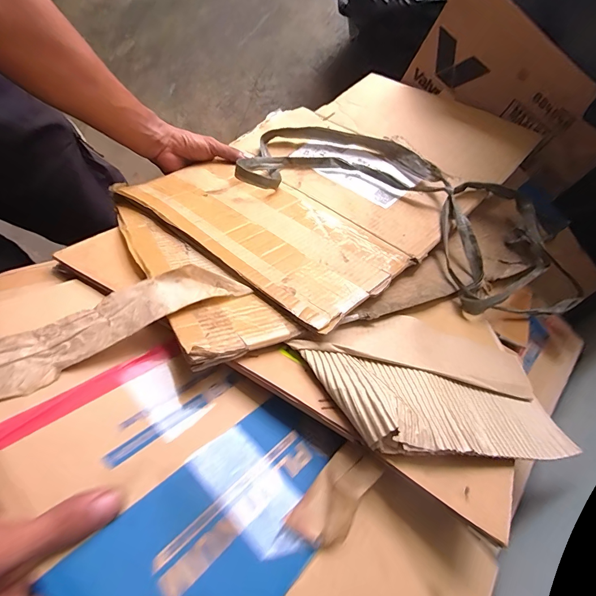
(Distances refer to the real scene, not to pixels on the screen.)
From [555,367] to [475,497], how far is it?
0.303 metres

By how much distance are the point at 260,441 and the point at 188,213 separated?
0.296 metres

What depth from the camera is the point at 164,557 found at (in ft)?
0.751

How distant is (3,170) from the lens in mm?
459

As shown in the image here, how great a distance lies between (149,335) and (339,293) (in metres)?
0.196

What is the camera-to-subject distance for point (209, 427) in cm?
29.9

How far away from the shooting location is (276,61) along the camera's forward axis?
4.352 feet

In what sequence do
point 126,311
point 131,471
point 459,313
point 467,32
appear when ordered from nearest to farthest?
point 131,471 < point 126,311 < point 459,313 < point 467,32

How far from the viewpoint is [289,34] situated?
1366 millimetres

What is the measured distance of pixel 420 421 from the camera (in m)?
0.294

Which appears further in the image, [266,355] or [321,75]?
[321,75]

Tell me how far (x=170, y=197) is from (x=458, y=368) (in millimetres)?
409

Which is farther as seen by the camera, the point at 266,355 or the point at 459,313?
the point at 459,313

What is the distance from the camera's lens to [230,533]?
248 mm

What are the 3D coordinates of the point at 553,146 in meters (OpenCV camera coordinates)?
(0.449, -0.266, 0.633)

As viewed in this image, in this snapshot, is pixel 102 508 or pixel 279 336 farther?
pixel 279 336

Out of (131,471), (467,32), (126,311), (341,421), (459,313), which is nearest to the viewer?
(131,471)

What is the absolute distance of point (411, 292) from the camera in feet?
1.437

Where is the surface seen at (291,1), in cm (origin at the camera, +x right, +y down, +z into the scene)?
(-2.4, -113.3, 140.5)

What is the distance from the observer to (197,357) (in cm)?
29.9

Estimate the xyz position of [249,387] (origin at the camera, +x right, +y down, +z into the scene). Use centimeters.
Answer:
(-4.5, 8.4, 33.8)

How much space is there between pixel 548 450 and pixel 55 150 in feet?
2.205

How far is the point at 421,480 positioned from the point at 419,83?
0.760 metres
